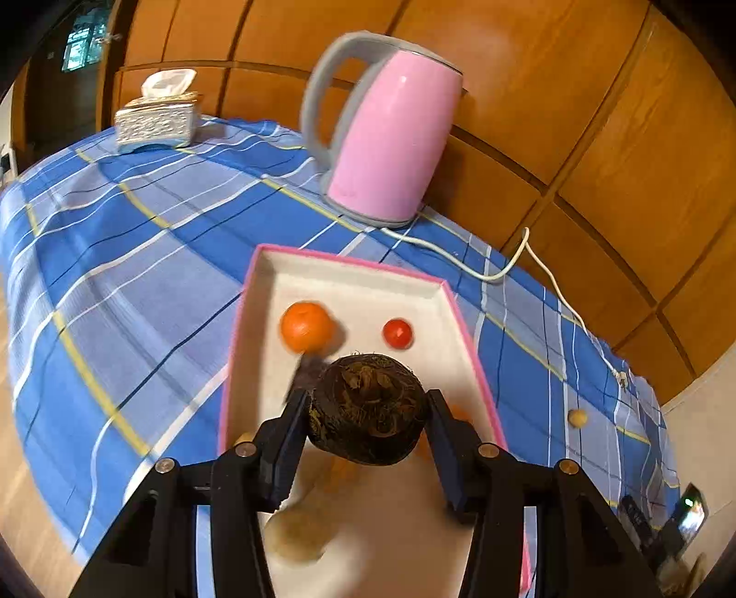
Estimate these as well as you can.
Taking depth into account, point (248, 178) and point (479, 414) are 401 mm apart.
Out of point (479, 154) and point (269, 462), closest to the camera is point (269, 462).
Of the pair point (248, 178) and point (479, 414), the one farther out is point (248, 178).
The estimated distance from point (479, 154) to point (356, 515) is 517 mm.
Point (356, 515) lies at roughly 143 mm from the camera.
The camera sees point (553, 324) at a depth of 400 mm.
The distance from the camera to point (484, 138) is 374 mm.
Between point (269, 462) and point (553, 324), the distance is 478 mm.
